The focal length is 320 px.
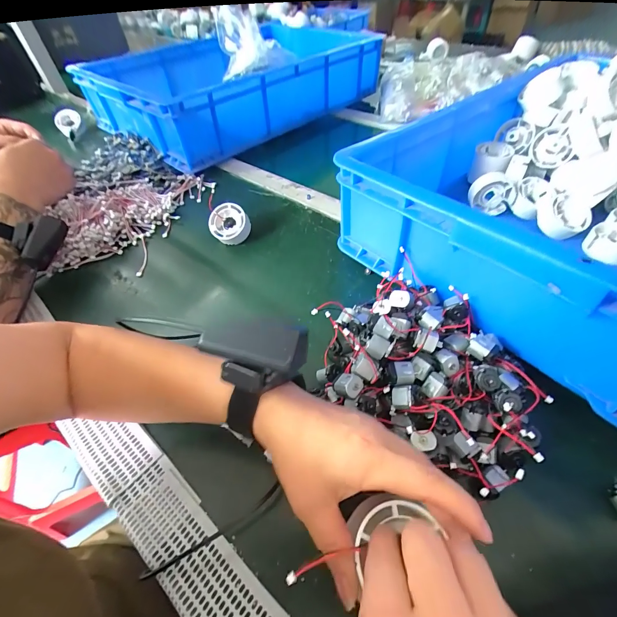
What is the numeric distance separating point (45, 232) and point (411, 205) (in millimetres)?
457

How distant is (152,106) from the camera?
517 millimetres

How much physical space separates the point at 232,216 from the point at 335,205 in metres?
0.160

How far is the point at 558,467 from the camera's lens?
10.45 inches

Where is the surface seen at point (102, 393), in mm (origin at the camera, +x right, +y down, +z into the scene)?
(-167, 69, 258)

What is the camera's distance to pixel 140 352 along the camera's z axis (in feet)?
0.832

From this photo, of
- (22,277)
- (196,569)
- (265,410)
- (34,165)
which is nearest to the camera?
(265,410)

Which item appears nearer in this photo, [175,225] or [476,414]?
[476,414]

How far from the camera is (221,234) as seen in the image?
1.522 feet

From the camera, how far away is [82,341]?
0.847ft

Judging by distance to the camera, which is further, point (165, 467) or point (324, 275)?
point (324, 275)

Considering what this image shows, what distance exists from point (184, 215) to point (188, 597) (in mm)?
488

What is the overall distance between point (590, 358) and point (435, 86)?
70.0 cm

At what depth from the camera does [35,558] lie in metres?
0.177

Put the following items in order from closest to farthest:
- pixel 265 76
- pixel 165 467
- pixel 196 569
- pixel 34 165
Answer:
pixel 196 569 → pixel 165 467 → pixel 34 165 → pixel 265 76

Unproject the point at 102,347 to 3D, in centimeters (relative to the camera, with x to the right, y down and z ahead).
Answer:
(-16.6, 3.1, 25.6)

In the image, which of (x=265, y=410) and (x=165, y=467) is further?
(x=165, y=467)

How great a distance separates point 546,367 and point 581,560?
0.142 m

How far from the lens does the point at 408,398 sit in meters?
0.251

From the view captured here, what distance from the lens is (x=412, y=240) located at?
33.1cm

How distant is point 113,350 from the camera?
0.833ft

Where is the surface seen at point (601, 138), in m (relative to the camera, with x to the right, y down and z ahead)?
(0.372, -0.216, 0.403)

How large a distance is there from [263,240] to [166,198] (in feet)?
0.616
